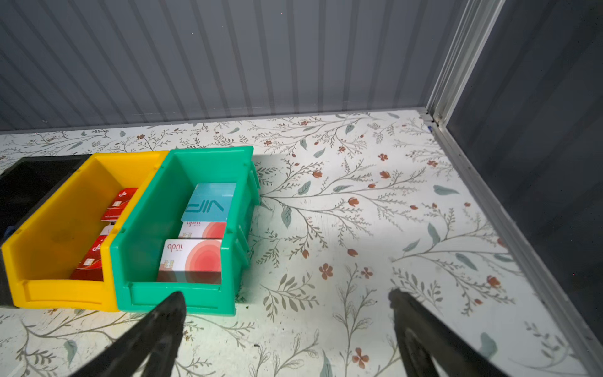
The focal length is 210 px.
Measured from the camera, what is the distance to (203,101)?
19.38 inches

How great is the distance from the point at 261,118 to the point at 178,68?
0.641ft

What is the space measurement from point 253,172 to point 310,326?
177 millimetres

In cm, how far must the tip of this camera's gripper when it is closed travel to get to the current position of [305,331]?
14.4

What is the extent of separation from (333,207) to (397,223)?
0.281 feet

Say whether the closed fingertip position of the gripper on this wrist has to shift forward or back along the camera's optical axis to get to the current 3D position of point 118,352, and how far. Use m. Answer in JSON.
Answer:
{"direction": "back", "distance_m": 0.032}

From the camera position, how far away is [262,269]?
255 mm

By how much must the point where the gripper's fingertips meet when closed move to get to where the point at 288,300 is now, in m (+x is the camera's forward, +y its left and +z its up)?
(0.135, 0.005, -0.067)

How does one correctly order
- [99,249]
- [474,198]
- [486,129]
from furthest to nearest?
[486,129] > [474,198] > [99,249]

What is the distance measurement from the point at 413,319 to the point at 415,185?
0.280m

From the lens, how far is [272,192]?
33.1cm

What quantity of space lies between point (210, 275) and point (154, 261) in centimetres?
6.8

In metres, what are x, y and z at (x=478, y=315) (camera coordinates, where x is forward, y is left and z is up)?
(0.206, -0.182, -0.119)

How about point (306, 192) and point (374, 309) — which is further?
point (306, 192)

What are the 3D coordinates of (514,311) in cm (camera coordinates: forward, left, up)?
(20.6, -21.8, -11.6)

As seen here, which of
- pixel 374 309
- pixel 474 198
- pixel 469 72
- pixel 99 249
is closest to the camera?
pixel 374 309

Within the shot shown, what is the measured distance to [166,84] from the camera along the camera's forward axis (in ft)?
1.541

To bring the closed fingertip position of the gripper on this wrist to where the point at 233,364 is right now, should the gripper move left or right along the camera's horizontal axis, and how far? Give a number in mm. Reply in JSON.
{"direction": "left", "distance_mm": 55}

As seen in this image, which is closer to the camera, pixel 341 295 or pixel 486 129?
pixel 341 295

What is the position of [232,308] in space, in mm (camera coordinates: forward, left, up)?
(201, 56, -110)

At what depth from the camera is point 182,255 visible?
25.5cm

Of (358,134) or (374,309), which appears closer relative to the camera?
(374,309)

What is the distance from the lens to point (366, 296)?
0.743ft

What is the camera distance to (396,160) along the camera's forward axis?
356 mm

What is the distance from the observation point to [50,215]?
246mm

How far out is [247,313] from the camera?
0.226 meters

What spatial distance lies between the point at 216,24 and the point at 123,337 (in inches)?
18.21
